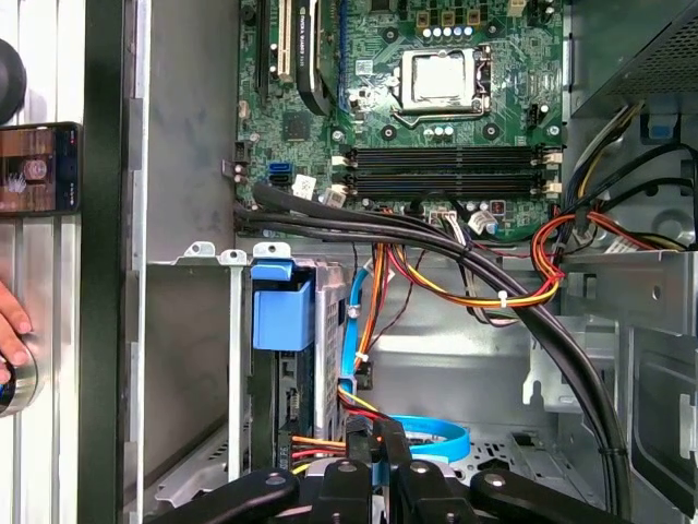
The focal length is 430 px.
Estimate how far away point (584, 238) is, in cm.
30.4
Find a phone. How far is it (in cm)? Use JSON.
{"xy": [39, 153], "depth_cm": 37.2}
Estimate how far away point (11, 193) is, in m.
0.377
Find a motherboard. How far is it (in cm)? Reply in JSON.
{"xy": [418, 108], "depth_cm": 32.0}
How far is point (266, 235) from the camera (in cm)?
33.3
